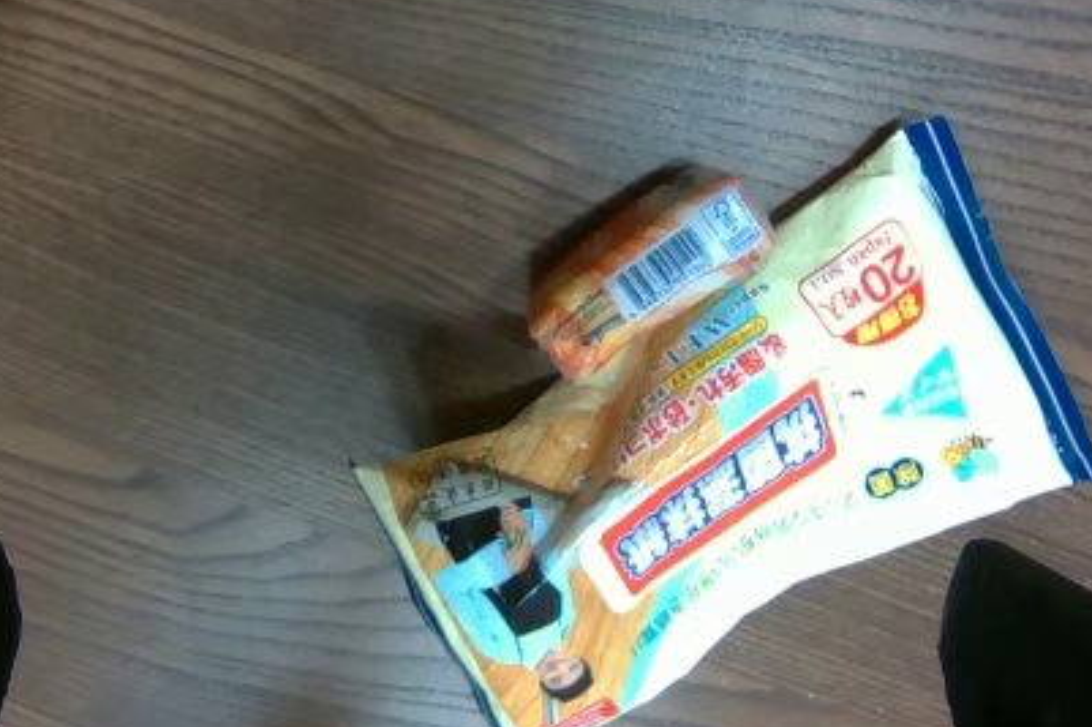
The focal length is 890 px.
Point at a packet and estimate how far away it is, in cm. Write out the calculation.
Pixel: (821, 415)
Edges: (414, 599), (1018, 297)
Size in the image = √((1018 - 414)² + (599 - 297)²) = 675 px
Physical size ≈ 21.9 cm
Depth = focal length · physical size / size in the image = 890 · 21.9 / 675 = 28.9 cm
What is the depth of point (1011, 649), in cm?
7.5
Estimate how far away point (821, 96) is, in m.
0.292
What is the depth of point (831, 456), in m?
0.291
